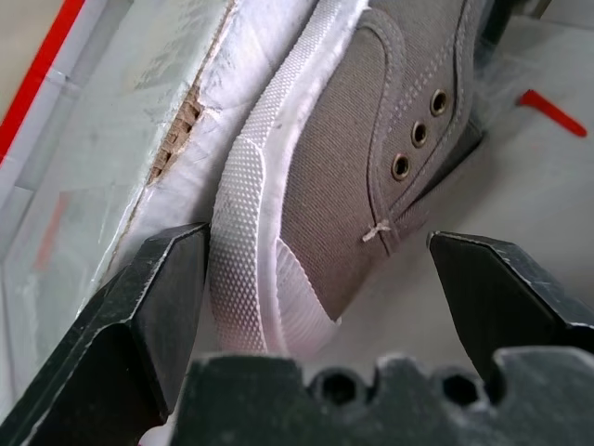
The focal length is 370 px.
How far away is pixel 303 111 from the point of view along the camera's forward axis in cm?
9.0

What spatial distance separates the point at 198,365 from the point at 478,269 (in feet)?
0.20

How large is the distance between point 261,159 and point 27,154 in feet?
0.61

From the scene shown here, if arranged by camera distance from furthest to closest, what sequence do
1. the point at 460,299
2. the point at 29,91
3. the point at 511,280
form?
the point at 29,91, the point at 460,299, the point at 511,280

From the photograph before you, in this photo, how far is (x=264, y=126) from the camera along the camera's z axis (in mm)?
93

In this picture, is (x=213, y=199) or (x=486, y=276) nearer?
(x=486, y=276)

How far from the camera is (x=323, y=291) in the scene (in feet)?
0.34

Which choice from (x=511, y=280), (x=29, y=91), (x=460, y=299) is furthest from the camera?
(x=29, y=91)

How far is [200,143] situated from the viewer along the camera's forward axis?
9.7cm

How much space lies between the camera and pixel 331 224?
0.10m

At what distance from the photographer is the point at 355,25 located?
0.312 ft

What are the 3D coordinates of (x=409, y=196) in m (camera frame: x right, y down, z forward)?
(0.038, -0.008, 0.119)

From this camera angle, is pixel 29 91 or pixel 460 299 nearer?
pixel 460 299

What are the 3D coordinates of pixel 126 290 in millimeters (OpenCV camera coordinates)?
(-29, 12, 64)

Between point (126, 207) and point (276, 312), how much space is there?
0.147 ft

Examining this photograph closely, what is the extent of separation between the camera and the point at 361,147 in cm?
10.2

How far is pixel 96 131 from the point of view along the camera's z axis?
0.442 ft

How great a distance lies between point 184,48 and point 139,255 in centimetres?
6.1

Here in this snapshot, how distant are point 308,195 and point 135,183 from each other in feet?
0.14

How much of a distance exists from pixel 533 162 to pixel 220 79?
0.12 metres

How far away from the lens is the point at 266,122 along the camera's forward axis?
94 mm

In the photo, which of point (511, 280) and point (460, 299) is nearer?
point (511, 280)

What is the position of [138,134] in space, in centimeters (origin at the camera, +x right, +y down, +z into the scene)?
(-4.2, -2.4, 10.0)
